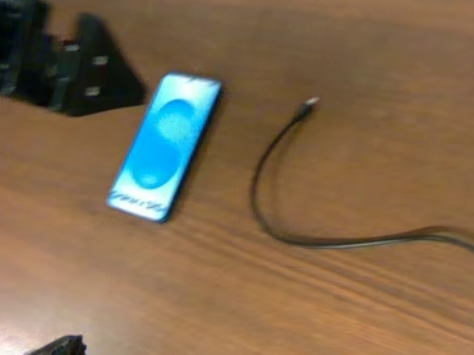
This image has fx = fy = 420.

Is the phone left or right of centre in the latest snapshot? left
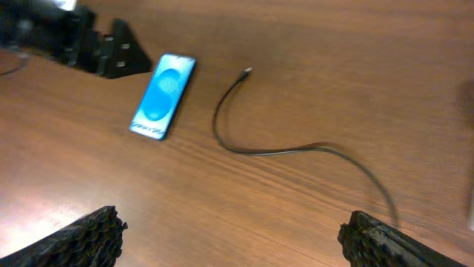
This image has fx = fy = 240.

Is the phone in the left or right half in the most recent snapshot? left
